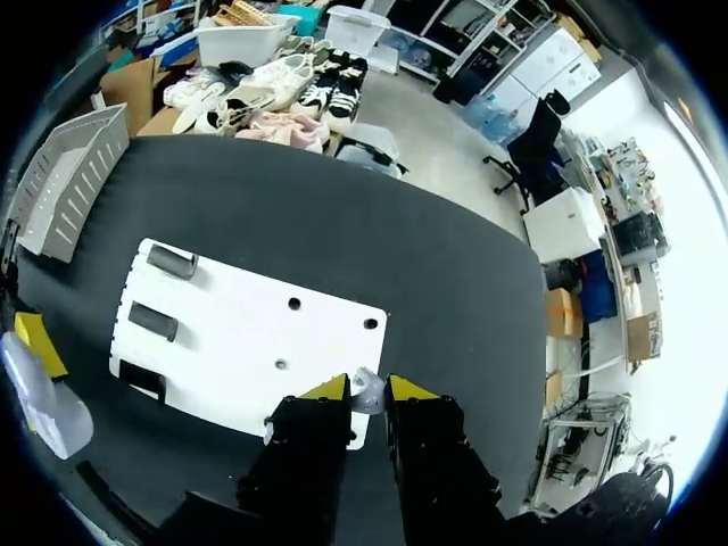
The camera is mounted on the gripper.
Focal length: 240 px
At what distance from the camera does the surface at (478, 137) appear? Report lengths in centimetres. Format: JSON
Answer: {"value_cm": 203.6}
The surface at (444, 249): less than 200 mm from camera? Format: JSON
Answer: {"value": false}
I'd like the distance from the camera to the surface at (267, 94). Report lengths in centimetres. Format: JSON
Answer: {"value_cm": 49.5}
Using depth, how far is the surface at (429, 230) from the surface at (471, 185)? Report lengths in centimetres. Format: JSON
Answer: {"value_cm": 167.7}
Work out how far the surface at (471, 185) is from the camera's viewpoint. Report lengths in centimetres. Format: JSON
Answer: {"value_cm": 166.4}
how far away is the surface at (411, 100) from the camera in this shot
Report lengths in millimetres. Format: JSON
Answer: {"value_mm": 1773}
